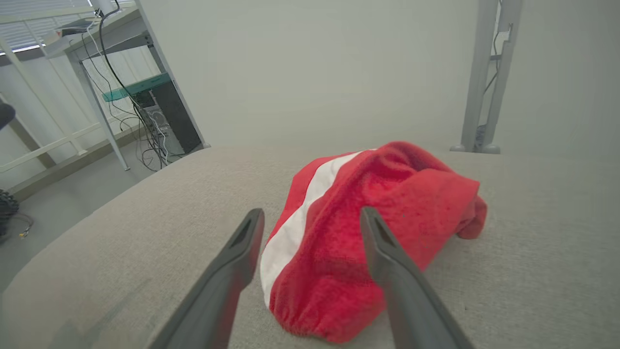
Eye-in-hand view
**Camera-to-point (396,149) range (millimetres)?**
143 millimetres

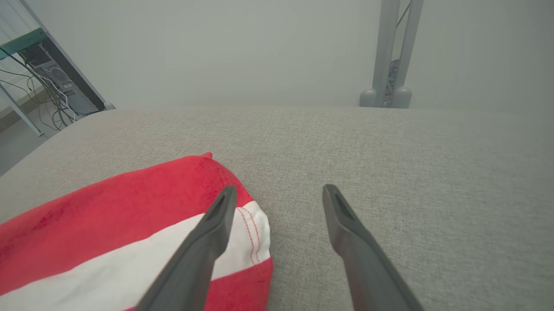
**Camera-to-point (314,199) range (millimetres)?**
176 millimetres

